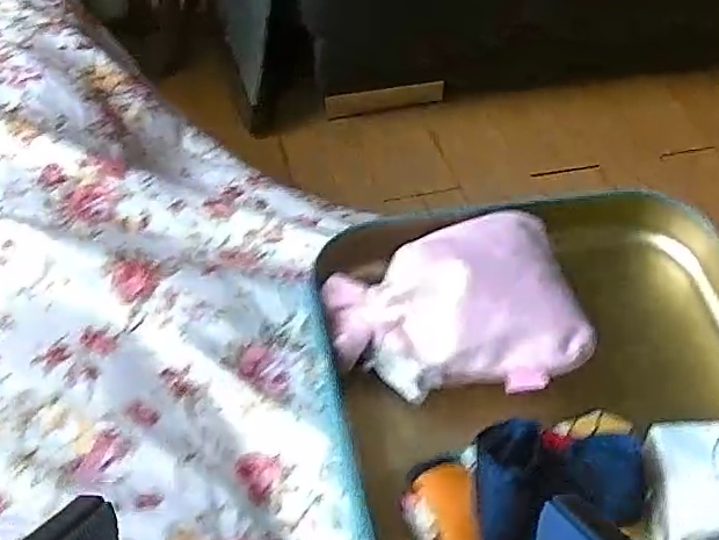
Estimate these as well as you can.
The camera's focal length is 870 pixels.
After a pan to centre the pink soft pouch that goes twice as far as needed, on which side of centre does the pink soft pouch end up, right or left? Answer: Left
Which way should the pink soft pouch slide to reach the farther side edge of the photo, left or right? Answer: Left
